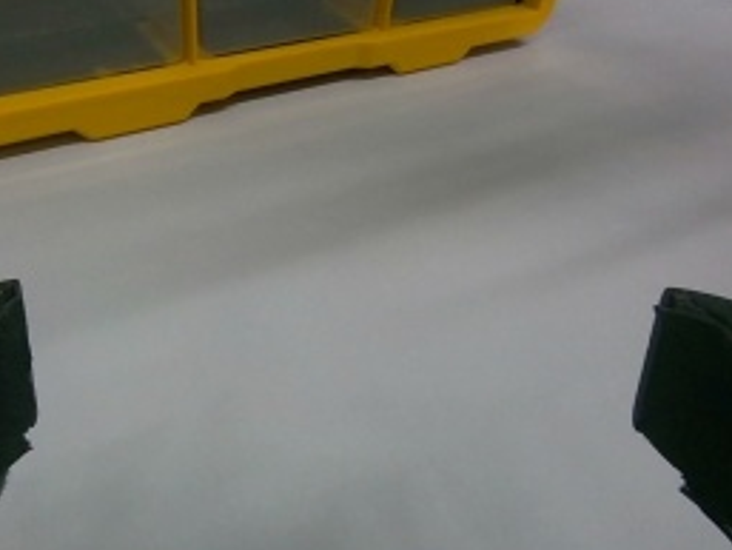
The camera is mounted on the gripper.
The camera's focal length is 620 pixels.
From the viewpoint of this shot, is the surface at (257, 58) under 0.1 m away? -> No.
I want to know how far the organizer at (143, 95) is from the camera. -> ~0.288 m.
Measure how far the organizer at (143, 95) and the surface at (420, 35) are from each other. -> ~0.173 m.
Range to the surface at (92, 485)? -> ~0.160 m.
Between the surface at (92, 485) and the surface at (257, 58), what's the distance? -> ~0.239 m.
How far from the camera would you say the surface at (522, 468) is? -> ~0.191 m.
